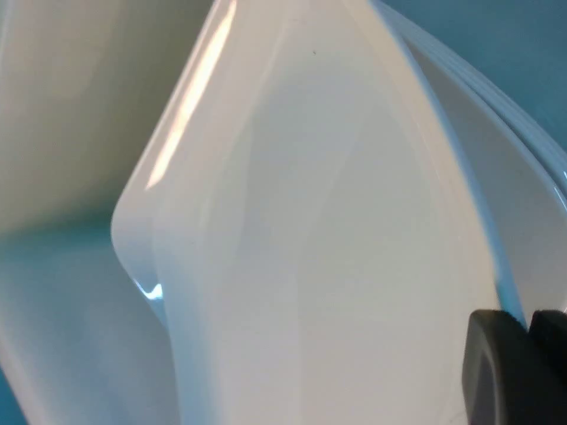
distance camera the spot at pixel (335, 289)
approx. 27 cm

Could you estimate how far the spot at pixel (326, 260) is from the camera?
approx. 27 cm

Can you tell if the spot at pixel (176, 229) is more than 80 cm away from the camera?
no

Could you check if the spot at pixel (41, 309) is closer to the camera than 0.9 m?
yes

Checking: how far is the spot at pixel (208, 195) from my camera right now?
approx. 33 cm

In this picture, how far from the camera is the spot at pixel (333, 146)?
approx. 26 cm

